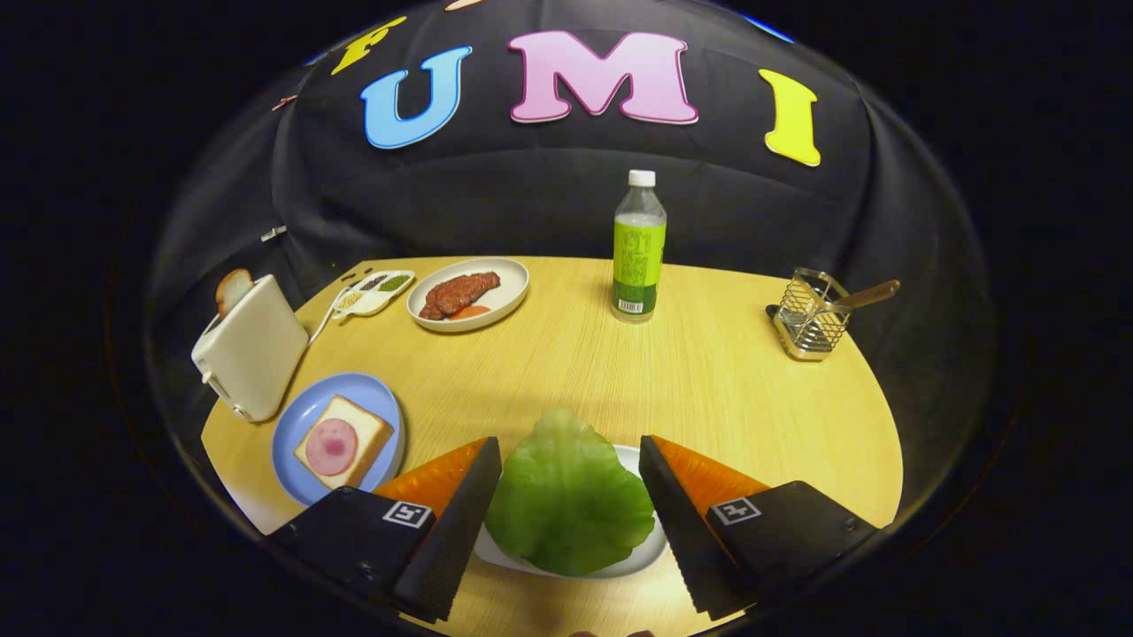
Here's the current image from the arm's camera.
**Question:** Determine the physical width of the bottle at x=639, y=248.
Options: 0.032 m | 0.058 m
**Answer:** 0.058 m

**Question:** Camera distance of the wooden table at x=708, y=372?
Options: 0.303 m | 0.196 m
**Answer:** 0.303 m

